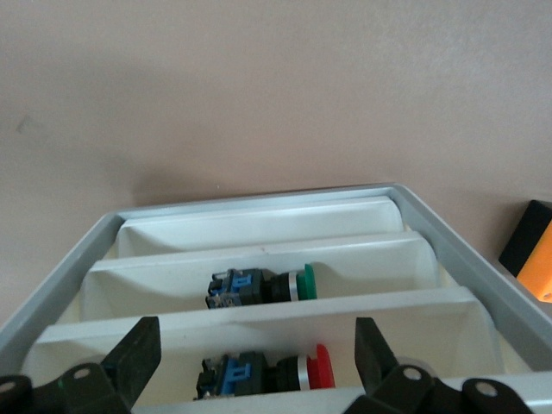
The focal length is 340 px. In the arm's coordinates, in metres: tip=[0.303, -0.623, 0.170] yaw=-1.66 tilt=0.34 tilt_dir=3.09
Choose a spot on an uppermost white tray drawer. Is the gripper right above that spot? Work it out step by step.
Uppermost white tray drawer: pixel (259, 226)
Going straight down, the gripper lands at: (257, 337)
Gap right in the image: about -0.006 m
Gap up in the image: about -0.017 m (measured in the arm's xy plane; from this camera angle, the point appears above the landing spot)
Image right, in the arm's axes = (cos(yaw), sin(yaw)) = (cos(-1.66), sin(-1.66)) = (-0.089, -0.996)
Image up, in the arm's axes = (-sin(yaw), cos(yaw)) = (0.996, -0.089)
Move = gap right * image right + gap up * image up = -0.006 * (-0.089, -0.996) + (-0.017) * (0.996, -0.089) = (-0.016, 0.007) m
Goal = tip + move = (0.303, -0.623) + (-0.016, 0.007) = (0.287, -0.616) m
Length of the move = sqrt((-0.016)^2 + 0.007^2) = 0.017 m
Lined up (within 0.02 m)? 0.017 < 0.02, so yes
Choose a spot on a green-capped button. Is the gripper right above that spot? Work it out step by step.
Green-capped button: pixel (262, 287)
Going straight down, the gripper lands at: (257, 337)
Gap right in the image: about 0.000 m
Gap up in the image: about -0.025 m (measured in the arm's xy plane; from this camera angle, the point appears above the landing spot)
Image right, in the arm's axes = (cos(yaw), sin(yaw)) = (cos(-1.66), sin(-1.66)) = (-0.089, -0.996)
Image up, in the arm's axes = (-sin(yaw), cos(yaw)) = (0.996, -0.089)
Move = gap right * image right + gap up * image up = 0.000 * (-0.089, -0.996) + (-0.025) * (0.996, -0.089) = (-0.025, 0.002) m
Goal = tip + move = (0.303, -0.623) + (-0.025, 0.002) = (0.278, -0.621) m
Length of the move = sqrt((-0.025)^2 + 0.002^2) = 0.025 m
Lined up (within 0.02 m)? 0.025 >= 0.02, so no
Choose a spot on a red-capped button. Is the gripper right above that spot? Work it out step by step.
Red-capped button: pixel (267, 373)
Going straight down, the gripper lands at: (257, 337)
Gap right in the image: about 0.004 m
Gap up in the image: about -0.040 m
Image right, in the arm's axes = (cos(yaw), sin(yaw)) = (cos(-1.66), sin(-1.66)) = (-0.089, -0.996)
Image up, in the arm's axes = (-sin(yaw), cos(yaw)) = (0.996, -0.089)
Move = gap right * image right + gap up * image up = 0.004 * (-0.089, -0.996) + (-0.040) * (0.996, -0.089) = (-0.040, 0.000) m
Goal = tip + move = (0.303, -0.623) + (-0.040, 0.000) = (0.263, -0.623) m
Length of the move = sqrt((-0.040)^2 + 0.000^2) = 0.040 m
Lined up (within 0.02 m)? 0.040 >= 0.02, so no
